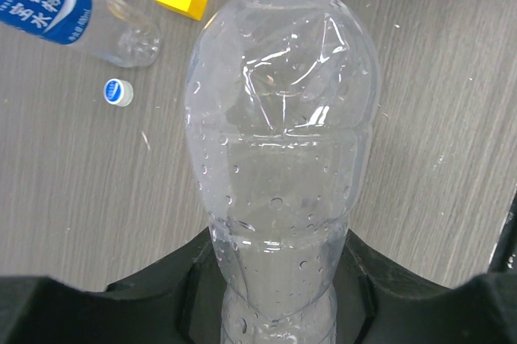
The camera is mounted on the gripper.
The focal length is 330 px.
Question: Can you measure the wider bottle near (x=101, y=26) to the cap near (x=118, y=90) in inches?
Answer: about 3.7 inches

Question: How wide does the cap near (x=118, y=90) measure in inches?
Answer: about 1.4 inches

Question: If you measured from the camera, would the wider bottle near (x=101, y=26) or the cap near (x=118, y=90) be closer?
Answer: the wider bottle

